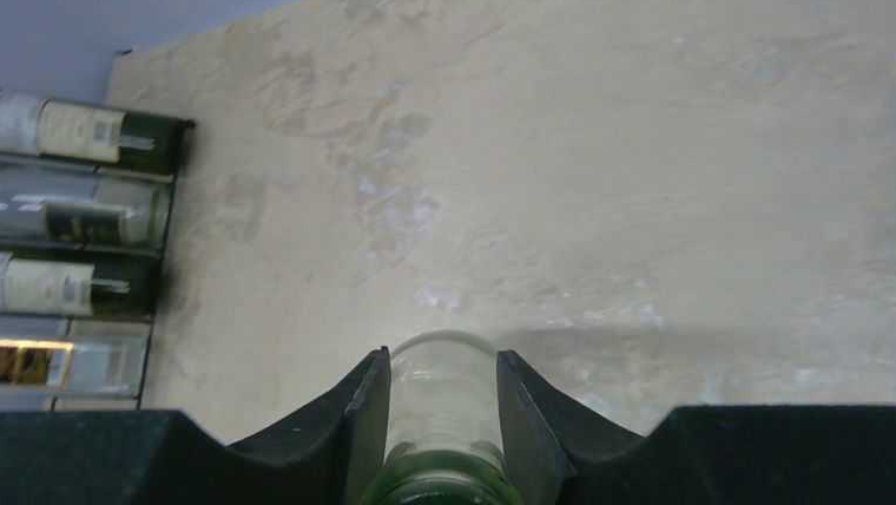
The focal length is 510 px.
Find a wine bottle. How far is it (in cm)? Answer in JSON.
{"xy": [20, 124], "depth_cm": 55.3}
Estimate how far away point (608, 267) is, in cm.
37.6
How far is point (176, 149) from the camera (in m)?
0.62
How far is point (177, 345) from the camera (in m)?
0.60
